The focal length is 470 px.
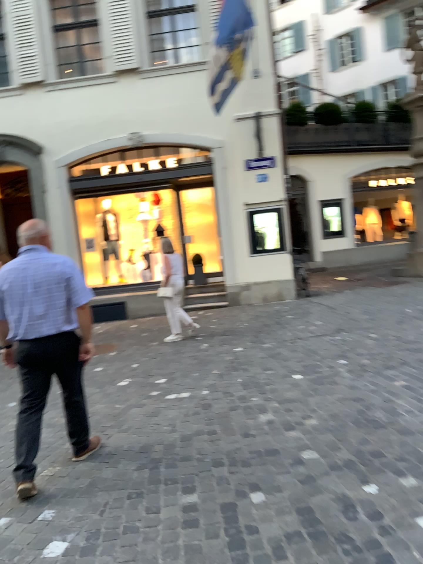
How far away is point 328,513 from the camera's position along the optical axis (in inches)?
89.0

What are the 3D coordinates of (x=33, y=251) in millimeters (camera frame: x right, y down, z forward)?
(-1139, -158, 3010)

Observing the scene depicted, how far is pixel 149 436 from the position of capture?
348 centimetres

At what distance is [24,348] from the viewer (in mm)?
2889

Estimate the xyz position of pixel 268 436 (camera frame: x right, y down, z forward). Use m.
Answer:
(0.40, 1.09, 3.19)

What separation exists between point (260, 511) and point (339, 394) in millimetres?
1660

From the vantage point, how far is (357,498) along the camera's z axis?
2.35 meters

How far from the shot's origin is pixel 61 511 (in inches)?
103

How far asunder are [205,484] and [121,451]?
2.77 ft

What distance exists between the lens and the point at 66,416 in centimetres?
322

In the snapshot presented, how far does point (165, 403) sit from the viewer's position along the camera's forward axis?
4191 mm

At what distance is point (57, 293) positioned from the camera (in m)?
2.94

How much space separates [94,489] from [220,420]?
1114 mm

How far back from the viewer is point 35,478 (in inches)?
119

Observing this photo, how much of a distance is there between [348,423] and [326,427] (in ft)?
0.53

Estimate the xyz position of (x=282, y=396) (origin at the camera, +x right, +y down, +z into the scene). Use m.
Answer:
(0.60, 1.01, 3.92)
